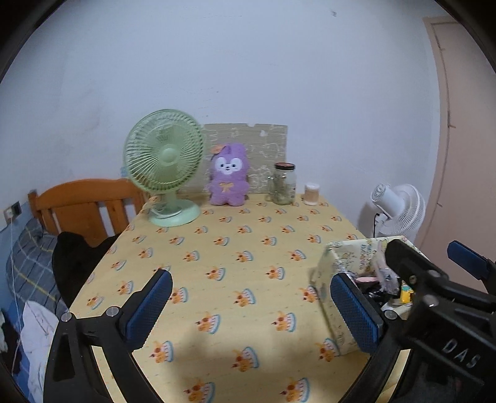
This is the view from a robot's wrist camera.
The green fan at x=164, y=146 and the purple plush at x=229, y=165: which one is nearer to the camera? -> green fan
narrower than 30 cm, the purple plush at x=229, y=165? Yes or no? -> yes
